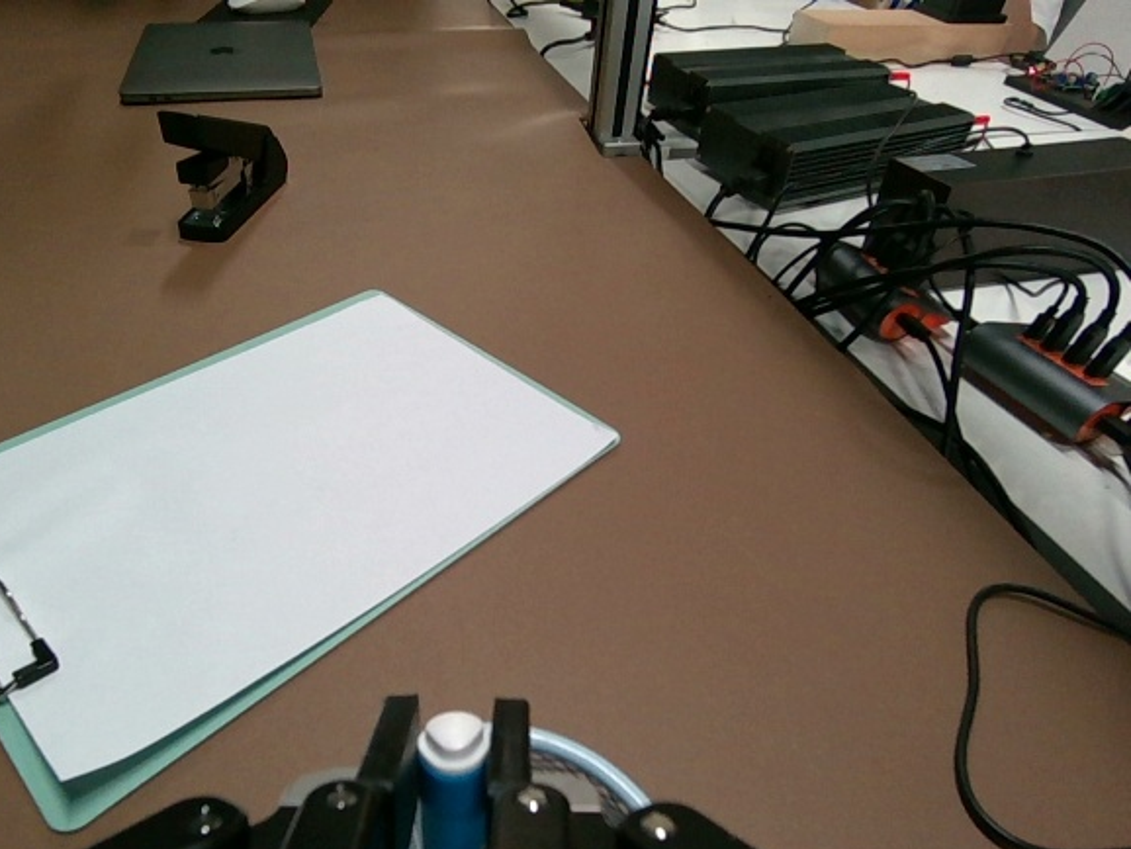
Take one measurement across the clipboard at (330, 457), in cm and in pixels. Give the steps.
Real size ≈ 28.2 cm
Endpoints: (21, 637), (497, 361)
Apparent size = √((497 − 21)² + (637 − 361)²) = 550 px
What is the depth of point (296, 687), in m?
0.297
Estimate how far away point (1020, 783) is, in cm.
27.9
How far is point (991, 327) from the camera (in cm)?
48.8
